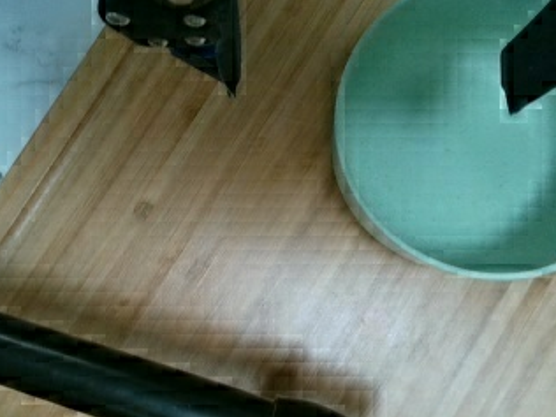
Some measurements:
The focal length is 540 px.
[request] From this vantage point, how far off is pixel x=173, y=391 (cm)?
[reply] About 17 centimeters.
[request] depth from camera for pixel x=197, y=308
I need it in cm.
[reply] I'd say 25 centimeters.
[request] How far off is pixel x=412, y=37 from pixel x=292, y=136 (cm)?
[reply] About 7 centimeters apart.
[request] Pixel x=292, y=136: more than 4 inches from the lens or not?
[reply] Yes.
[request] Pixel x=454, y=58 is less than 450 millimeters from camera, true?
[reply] Yes.
